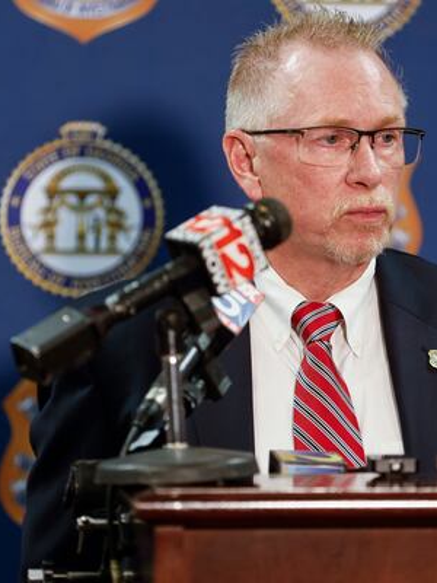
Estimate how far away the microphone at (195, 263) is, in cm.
520.9
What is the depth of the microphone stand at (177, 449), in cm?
520.0
